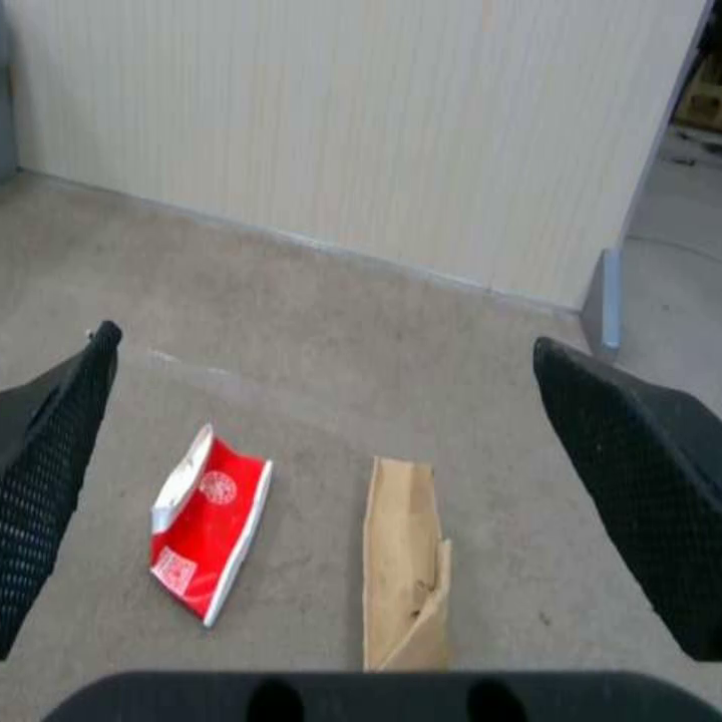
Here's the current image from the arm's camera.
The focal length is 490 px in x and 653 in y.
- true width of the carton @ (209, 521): 9.9 cm
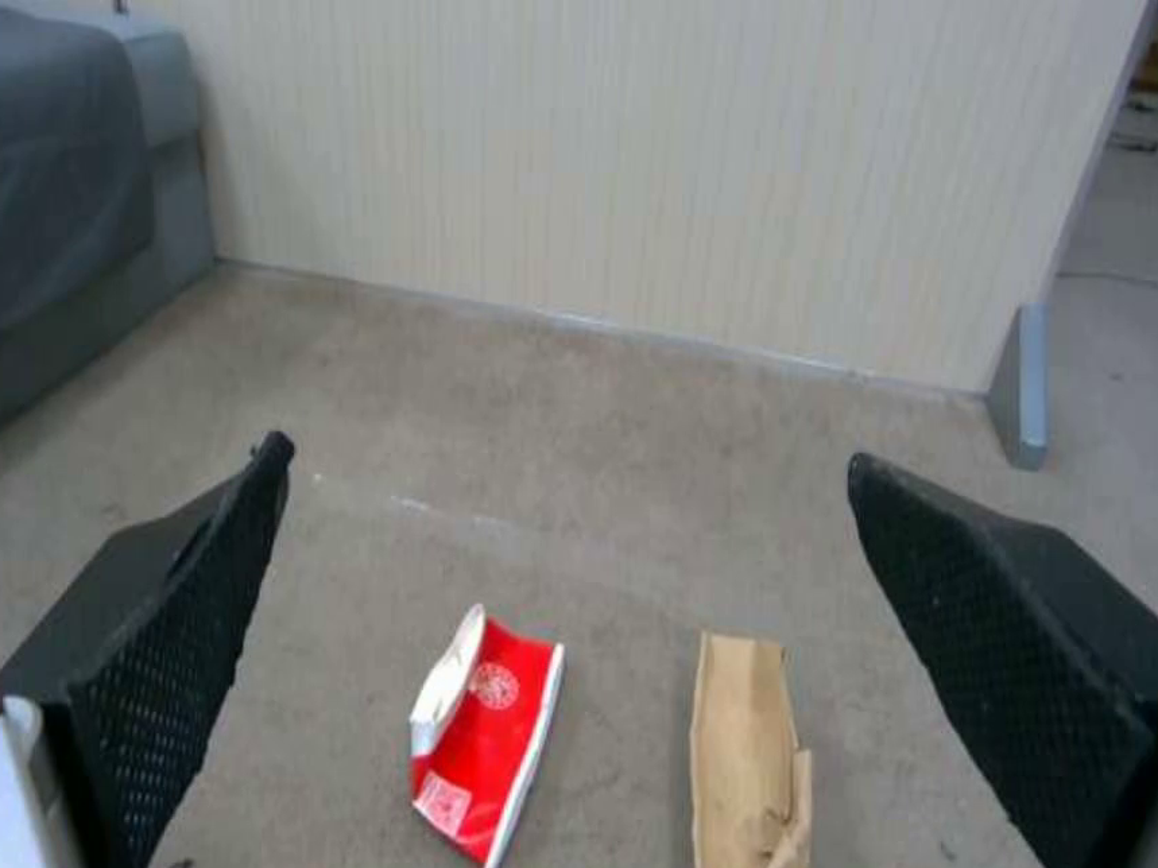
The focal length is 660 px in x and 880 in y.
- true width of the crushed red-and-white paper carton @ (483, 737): 10.4 cm
